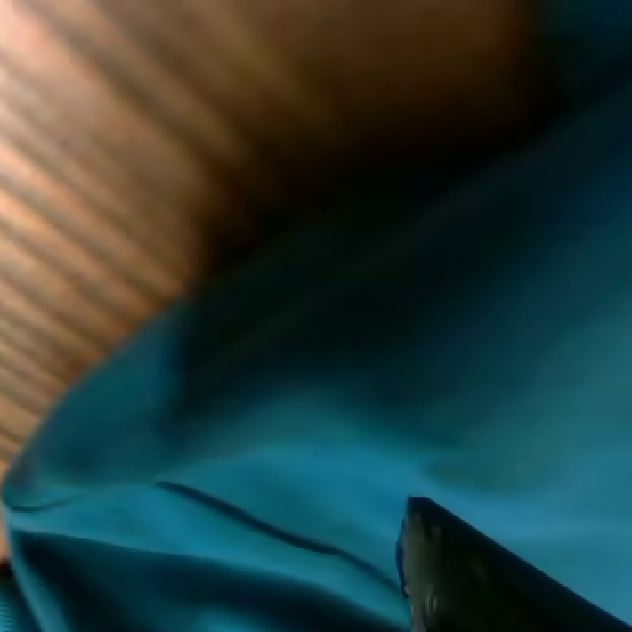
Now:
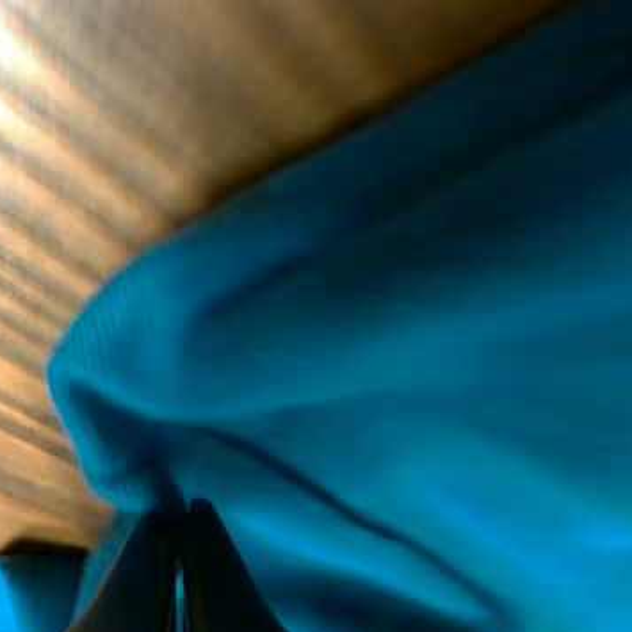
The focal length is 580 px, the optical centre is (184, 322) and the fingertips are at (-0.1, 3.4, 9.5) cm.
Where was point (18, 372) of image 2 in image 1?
[8, 404]
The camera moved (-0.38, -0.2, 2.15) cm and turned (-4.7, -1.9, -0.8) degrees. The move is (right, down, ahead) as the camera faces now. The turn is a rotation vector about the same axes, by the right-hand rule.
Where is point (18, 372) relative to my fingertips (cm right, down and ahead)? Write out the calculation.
Same point in image 1: (8, 404)
Lens distortion: small
With the camera's turn undone = (8, 404) rotated by (4.7, 1.9, 0.8) degrees = (29, 353)
Parallax in y = 353 - 372 = -19 px
Pixels from centre = 353 - 322 = 31 px
Depth = (focal length * move down - pixels from centre * move ahead) / parallax = (580 * (-0.2) - 31 * 2.15) / (-19) = (-116 - 66.65) / (-19) = -182.65 / (-19) = 9.6 cm
Right of the camera = (x - centre x) * depth / focal length = (18 - 184) * 9.6 / 580 = -2.7 cm
Down from the camera = (y - centre y) * depth / focal length = (372 - 322) * 9.6 / 580 = 0.8 cm
Offset = (right, down, depth) - fingertips = (-2.7, 0.8, 9.6) - (-0.1, 3.4, 9.5) = (-2.6, -2.6, 0.1) cm
If I closed now, would that point be between the fingertips? no
